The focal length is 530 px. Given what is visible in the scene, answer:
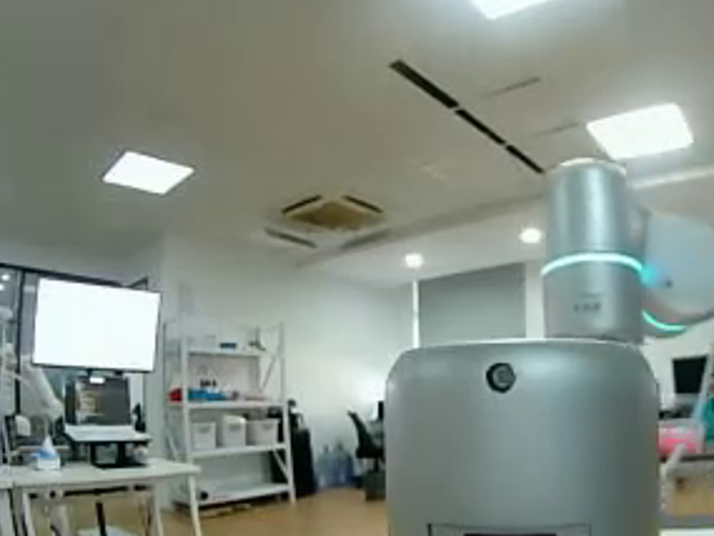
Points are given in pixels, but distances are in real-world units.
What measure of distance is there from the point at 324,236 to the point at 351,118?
2212 millimetres

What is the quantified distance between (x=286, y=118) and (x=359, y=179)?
3.273 ft

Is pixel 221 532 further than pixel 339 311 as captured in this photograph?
No

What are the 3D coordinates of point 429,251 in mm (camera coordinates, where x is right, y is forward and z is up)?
(739, 5400, 165)

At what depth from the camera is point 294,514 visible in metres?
4.207

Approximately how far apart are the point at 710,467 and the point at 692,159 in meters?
2.922

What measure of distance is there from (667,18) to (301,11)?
5.610ft

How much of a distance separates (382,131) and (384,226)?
1.781 m

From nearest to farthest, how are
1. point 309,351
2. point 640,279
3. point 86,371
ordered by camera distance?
point 640,279, point 86,371, point 309,351

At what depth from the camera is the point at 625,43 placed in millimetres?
2261

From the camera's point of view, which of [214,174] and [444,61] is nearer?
[444,61]

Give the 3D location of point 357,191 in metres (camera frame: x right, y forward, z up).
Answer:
(-0.016, 4.279, 0.609)

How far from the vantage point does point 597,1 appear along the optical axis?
2.017 metres

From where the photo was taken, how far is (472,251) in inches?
209.80

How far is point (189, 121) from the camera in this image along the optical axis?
3187 millimetres

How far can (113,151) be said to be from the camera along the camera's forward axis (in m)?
3.499

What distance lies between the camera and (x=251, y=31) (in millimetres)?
2417

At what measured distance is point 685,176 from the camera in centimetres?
344.2

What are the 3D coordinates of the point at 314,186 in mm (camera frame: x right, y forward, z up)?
(-356, 4180, 635)

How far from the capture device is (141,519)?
374.2 cm

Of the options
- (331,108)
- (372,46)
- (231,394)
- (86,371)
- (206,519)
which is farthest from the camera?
(231,394)

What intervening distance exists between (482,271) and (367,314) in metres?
1.413

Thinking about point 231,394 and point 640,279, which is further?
point 231,394
